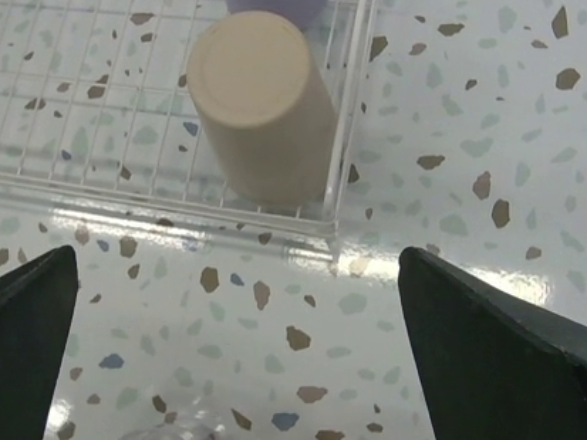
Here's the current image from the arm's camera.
Comparing how far point (4, 97) and point (347, 354) are from the camera, the farther is point (4, 97).
The segment joining point (158, 263) and point (496, 105) has a length of 11.0 inches.
Point (118, 293) is farther from the camera than point (256, 195) by 2.7 inches.
Point (496, 105) is at a depth of 16.7 inches.
Relative to the camera, point (158, 263) sits at a depth of 16.7 inches.
Looking through the camera, point (378, 63) is about 17.2 inches away.
